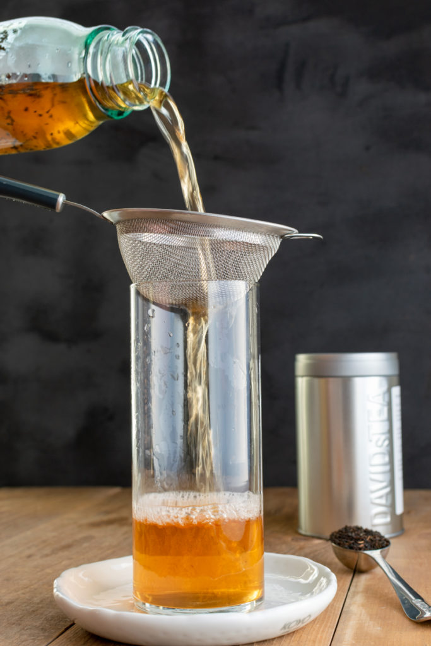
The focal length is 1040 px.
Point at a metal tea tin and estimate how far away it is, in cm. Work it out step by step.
Location: (348, 442)
Opposite edges: (346, 353), (351, 523)
Size in the image = sqrt((351 - 346)**2 + (523 - 353)**2) = 170 px
Physical size ~ 11.2 cm
Depth = focal length * physical size / size in the image = 1040 * 11.2 / 170 = 68.5 cm
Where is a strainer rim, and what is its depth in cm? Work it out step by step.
Location: (200, 219)
Opposite edges: (103, 212), (297, 229)
Size in the image = sqrt((297 - 103)**2 + (229 - 212)**2) = 195 px
Physical size ~ 9.5 cm
Depth = focal length * physical size / size in the image = 1040 * 9.5 / 195 = 50.7 cm
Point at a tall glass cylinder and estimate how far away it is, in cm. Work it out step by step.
Location: (195, 446)
Opposite edges: (195, 283), (198, 611)
Size in the image = sqrt((198 - 195)**2 + (611 - 283)**2) = 328 px
Physical size ~ 15.4 cm
Depth = focal length * physical size / size in the image = 1040 * 15.4 / 328 = 48.8 cm
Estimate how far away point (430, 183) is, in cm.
90.9
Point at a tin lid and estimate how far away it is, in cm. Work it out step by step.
Location: (348, 364)
Opposite edges: (295, 365), (398, 364)
Size in the image = sqrt((398 - 295)**2 + (365 - 364)**2) = 103 px
Physical size ~ 6.8 cm
Depth = focal length * physical size / size in the image = 1040 * 6.8 / 103 = 68.7 cm
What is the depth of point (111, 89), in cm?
55.7
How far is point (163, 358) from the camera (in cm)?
49.1
